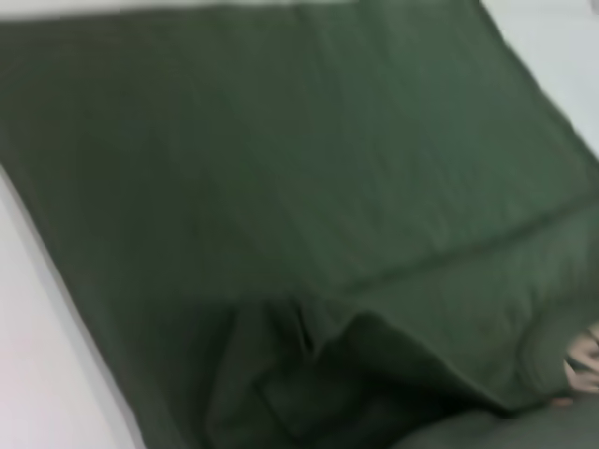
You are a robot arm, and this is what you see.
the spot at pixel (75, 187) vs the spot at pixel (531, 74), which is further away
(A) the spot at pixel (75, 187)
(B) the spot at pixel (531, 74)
B
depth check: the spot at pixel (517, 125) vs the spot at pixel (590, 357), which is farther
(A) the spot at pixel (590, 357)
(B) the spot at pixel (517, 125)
B
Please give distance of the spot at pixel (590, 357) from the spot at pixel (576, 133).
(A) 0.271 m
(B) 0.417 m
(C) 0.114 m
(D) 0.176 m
A
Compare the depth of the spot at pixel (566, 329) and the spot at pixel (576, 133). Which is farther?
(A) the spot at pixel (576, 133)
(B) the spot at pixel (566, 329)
A
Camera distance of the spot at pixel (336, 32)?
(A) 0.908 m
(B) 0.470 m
B
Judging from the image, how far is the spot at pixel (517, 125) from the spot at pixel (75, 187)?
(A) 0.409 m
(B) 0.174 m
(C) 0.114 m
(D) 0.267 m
A
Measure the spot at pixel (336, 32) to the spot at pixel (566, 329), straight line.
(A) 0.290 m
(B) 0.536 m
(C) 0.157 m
A
